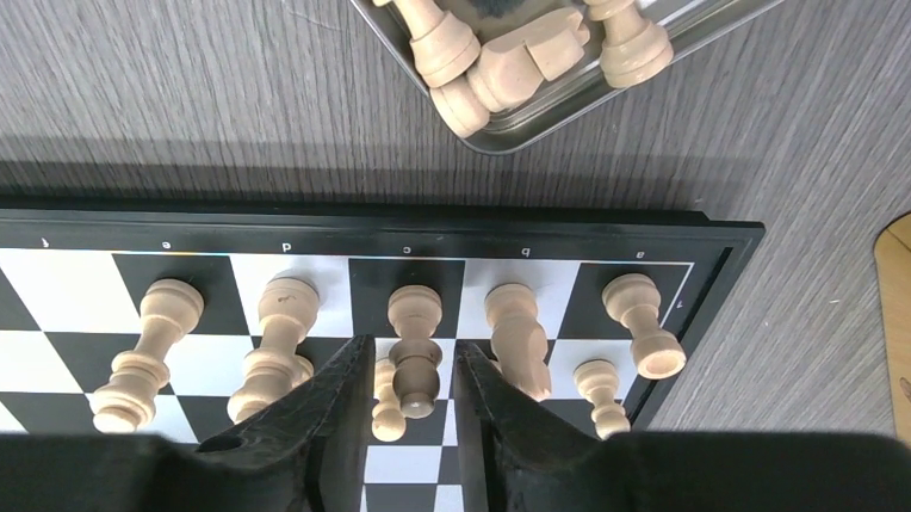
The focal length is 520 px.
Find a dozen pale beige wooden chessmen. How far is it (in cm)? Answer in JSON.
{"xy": [532, 54], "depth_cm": 11.7}
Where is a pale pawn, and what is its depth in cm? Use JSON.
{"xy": [631, 297], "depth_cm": 15.8}
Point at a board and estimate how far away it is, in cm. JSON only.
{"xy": [33, 273], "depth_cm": 15.8}
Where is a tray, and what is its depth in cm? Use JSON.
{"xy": [568, 98], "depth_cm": 13.8}
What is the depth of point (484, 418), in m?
0.085
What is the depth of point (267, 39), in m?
0.132
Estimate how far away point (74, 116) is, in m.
0.145
